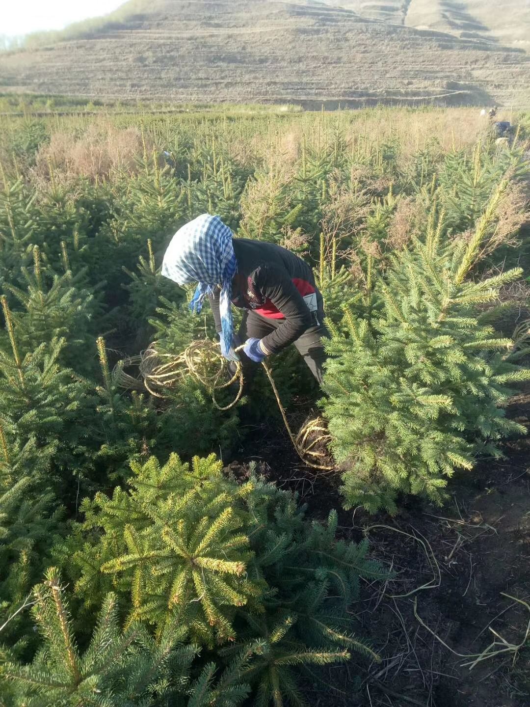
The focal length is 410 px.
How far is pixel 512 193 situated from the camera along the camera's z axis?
15.6 ft

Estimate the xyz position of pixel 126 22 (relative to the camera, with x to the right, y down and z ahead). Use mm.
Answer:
(-17133, -40845, 51219)

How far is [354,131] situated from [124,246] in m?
10.3

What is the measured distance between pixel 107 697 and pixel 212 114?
26.5m

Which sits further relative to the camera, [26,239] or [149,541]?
[26,239]

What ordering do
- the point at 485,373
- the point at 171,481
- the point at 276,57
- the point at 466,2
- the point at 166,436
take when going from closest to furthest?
1. the point at 171,481
2. the point at 485,373
3. the point at 166,436
4. the point at 276,57
5. the point at 466,2

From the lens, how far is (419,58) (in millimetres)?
43594

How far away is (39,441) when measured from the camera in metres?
2.72

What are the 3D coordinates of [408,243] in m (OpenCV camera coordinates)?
(1.72, -1.32, 4.98)

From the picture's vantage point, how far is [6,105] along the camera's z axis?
21.9m

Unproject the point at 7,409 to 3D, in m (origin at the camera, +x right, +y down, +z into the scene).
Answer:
(-1.64, 0.35, 2.63)

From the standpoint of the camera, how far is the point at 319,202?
6.28 m

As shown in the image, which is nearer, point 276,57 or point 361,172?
point 361,172

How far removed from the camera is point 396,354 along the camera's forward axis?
2715 mm

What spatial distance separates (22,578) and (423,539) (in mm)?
2379

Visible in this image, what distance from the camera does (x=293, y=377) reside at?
3951mm

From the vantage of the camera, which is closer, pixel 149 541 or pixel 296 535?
pixel 149 541

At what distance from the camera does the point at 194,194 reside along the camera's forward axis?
23.7ft

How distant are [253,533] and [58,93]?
42.6 m

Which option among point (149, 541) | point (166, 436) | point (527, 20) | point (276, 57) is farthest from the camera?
point (527, 20)

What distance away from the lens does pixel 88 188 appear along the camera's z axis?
23.0ft

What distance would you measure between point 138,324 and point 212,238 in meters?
3.13

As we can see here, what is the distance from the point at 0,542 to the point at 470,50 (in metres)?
59.3
